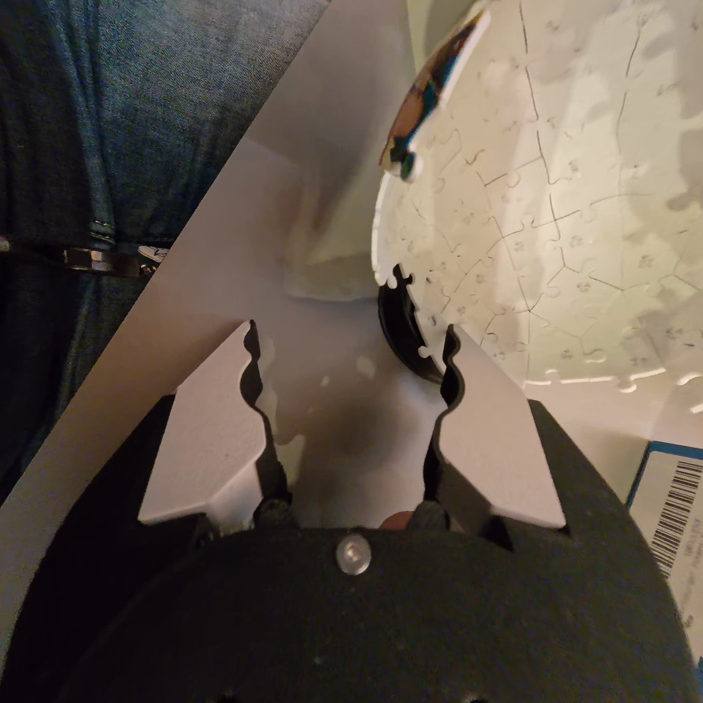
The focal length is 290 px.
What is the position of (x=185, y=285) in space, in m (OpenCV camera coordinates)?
(-0.085, -0.034, 0.151)

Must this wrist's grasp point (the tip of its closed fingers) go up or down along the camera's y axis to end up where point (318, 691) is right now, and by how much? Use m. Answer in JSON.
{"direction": "down", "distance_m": 0.057}

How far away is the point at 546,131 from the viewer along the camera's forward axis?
110mm

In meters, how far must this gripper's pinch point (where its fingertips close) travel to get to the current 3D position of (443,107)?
0.099

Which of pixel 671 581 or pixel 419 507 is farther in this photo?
pixel 671 581

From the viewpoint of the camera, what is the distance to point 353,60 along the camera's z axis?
0.568 ft

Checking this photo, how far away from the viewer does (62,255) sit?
0.358ft

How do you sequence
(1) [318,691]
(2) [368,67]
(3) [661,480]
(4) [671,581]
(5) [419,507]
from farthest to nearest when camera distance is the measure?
(2) [368,67] > (3) [661,480] > (4) [671,581] > (5) [419,507] > (1) [318,691]

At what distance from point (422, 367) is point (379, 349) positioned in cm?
2.5

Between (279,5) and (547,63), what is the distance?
0.202 m

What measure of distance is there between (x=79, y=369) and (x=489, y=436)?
0.202 meters

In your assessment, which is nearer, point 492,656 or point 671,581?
point 492,656

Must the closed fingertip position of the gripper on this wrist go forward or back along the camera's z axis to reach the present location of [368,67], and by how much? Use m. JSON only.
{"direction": "forward", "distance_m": 0.021}

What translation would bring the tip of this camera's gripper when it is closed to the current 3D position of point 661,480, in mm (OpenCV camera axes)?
(160, 82, 0)

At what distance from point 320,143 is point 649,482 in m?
0.257

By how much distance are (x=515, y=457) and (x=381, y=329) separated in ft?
0.320

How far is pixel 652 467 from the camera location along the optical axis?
0.160 meters

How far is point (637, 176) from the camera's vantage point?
4.31 inches

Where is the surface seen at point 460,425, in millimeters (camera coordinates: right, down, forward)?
(29, 20, 79)

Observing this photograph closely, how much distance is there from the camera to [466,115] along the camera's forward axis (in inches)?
3.98

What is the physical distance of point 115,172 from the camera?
18.7 centimetres

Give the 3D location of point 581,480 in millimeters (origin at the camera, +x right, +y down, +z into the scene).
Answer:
(51, 29, 66)

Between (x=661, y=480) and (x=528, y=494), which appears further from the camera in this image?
(x=661, y=480)

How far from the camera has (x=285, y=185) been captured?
162mm

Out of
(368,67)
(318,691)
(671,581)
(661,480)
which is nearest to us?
(318,691)

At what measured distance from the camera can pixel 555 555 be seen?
0.175 ft

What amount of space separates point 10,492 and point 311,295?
0.537ft
